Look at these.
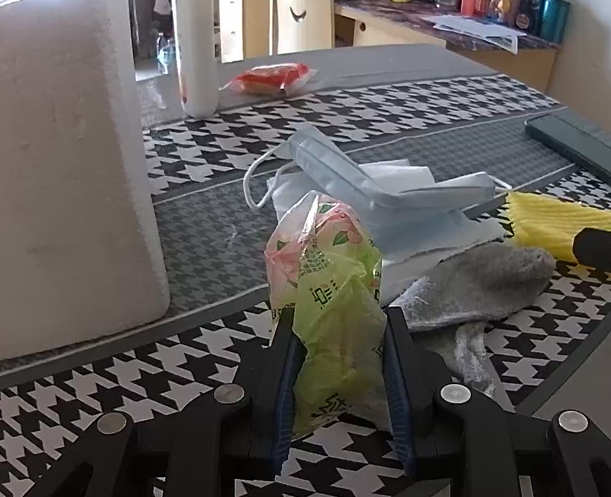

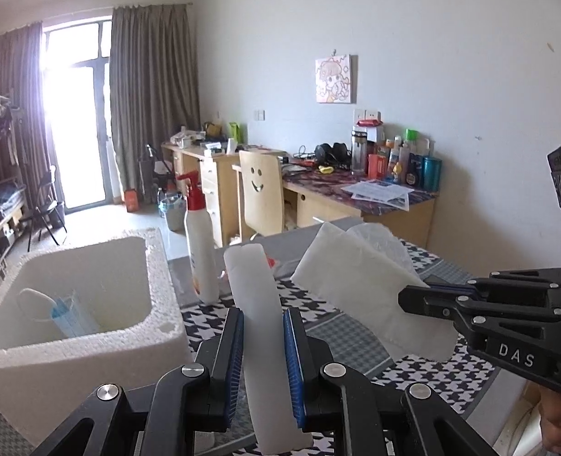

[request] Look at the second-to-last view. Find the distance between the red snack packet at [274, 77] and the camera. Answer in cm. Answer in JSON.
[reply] {"estimate_cm": 39.7}
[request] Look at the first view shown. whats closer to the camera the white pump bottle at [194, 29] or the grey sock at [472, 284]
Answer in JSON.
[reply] {"estimate": "grey sock"}
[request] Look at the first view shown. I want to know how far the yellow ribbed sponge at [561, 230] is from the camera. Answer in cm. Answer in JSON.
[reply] {"estimate_cm": 22.4}
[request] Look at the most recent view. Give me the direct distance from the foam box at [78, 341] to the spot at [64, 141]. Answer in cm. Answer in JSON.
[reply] {"estimate_cm": 387.3}
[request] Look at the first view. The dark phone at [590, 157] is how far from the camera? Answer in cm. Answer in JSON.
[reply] {"estimate_cm": 31.6}
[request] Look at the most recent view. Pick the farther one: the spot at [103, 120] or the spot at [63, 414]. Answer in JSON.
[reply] {"estimate": "spot at [103, 120]"}
